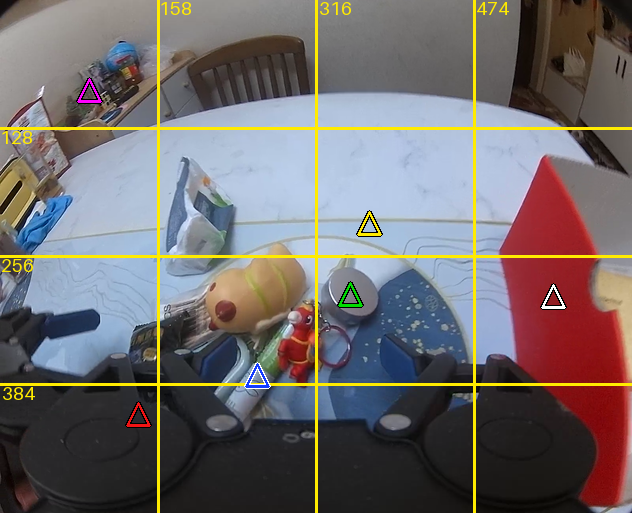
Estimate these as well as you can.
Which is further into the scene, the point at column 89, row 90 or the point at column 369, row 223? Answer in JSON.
{"answer": "point at column 89, row 90"}
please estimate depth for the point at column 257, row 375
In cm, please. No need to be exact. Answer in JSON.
{"answer_cm": 19}
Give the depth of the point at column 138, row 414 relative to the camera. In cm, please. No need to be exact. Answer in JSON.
{"answer_cm": 5}
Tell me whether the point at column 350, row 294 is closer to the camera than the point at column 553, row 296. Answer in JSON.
{"answer": false}
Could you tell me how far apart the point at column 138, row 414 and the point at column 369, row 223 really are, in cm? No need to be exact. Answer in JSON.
{"answer_cm": 25}
